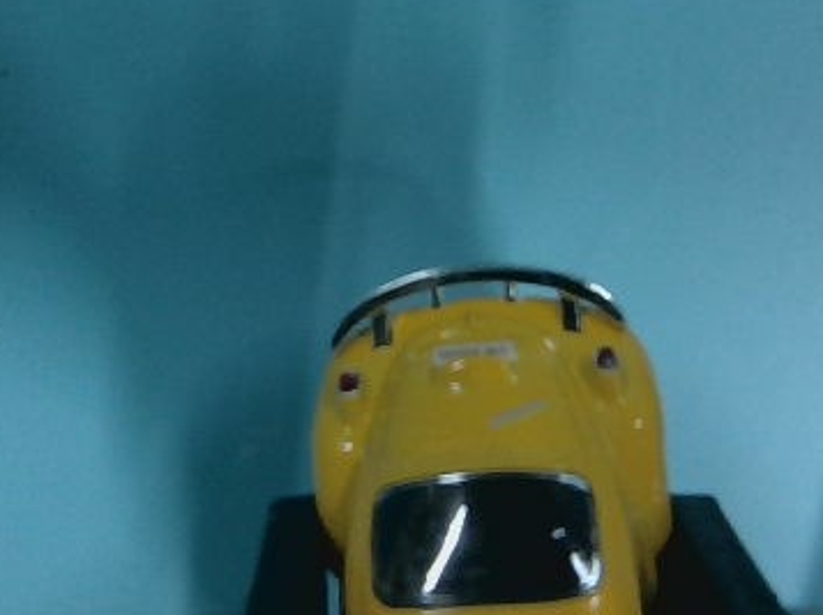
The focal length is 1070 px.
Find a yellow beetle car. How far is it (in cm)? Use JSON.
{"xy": [492, 494], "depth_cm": 12.2}
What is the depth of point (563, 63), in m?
0.18
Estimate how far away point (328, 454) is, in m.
0.14
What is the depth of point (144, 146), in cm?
18.4
